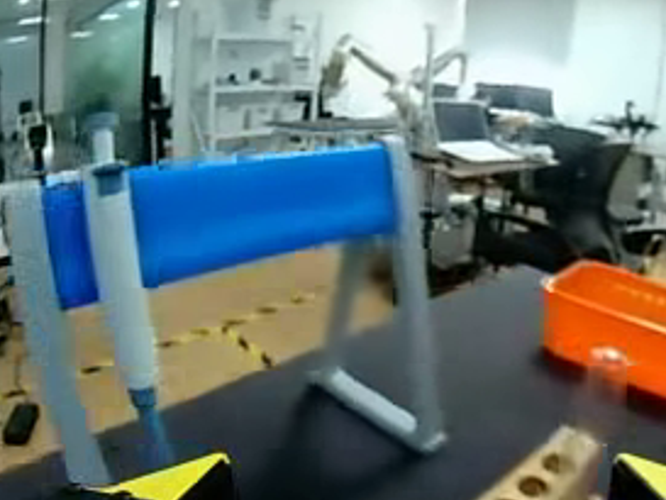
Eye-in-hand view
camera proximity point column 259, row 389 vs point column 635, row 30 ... Point column 259, row 389
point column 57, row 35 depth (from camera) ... 4.68 metres
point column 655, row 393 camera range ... 0.50 metres
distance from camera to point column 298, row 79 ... 5.01 metres
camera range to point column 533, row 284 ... 0.82 metres
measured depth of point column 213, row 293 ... 2.64 metres
